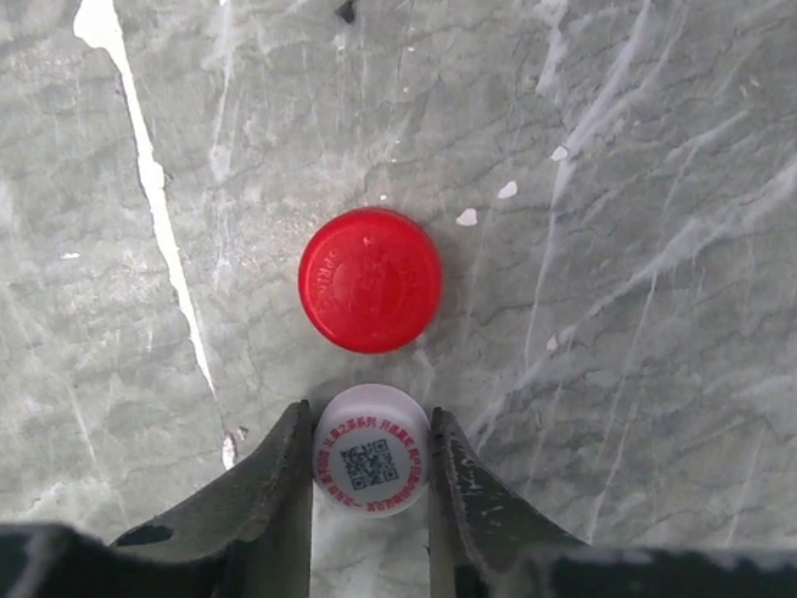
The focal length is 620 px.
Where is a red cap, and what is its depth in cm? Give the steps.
Location: (371, 265)
Edges: (370, 209), (370, 352)
Size in the image = 352 - 209 = 143 px
True size ≈ 3.1 cm
Depth = focal length · true size / size in the image = 620 · 3.1 / 143 = 13.4 cm
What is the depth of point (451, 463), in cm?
10.7
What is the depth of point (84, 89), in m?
0.14
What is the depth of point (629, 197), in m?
0.14
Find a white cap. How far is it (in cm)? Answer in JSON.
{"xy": [371, 434], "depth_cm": 13.0}
